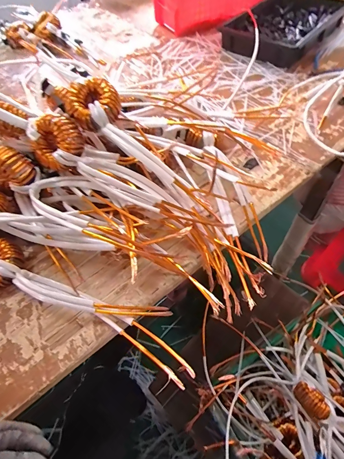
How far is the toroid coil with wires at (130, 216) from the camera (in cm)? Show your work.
Edges: (26, 134), (264, 243)
Real size ≈ 38.3 cm
Size in the image = √((264 - 26)² + (243 - 134)²) = 262 px
Focal length ≈ 290 px
Depth = focal length × real size / size in the image = 290 × 38.3 / 262 = 42.4 cm
